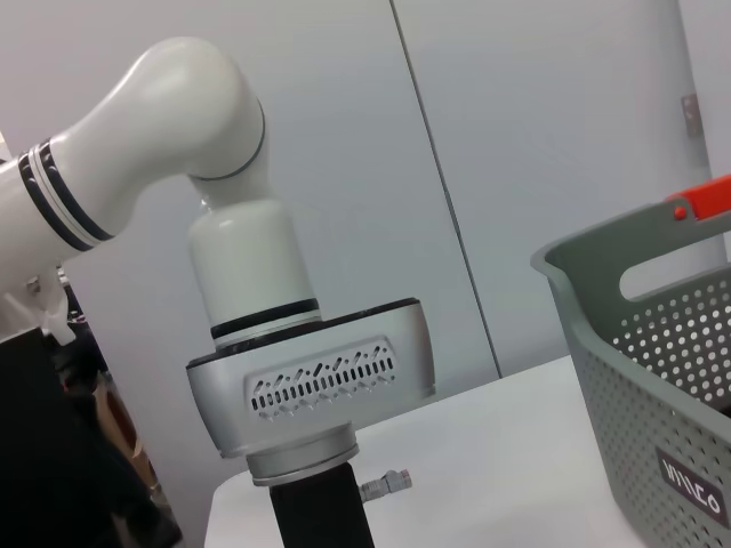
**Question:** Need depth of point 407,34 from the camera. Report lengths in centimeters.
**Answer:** around 68.1 centimeters

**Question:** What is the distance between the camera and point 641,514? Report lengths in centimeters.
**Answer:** around 43.1 centimeters

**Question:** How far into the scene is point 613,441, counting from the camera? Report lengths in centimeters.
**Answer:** around 43.2 centimeters

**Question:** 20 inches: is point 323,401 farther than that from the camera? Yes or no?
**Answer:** no

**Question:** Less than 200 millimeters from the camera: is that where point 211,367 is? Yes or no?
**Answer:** no

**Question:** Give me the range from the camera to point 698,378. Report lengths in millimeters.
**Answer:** around 527 millimeters

